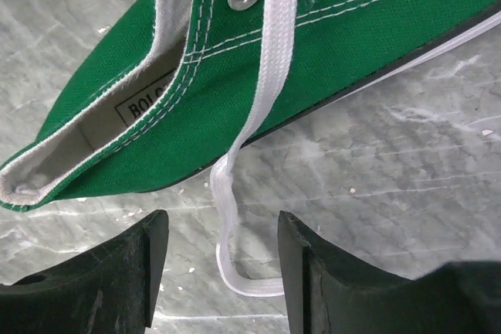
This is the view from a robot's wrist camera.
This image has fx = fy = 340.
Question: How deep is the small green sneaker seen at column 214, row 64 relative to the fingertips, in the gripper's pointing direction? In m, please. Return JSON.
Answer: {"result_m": 0.012}

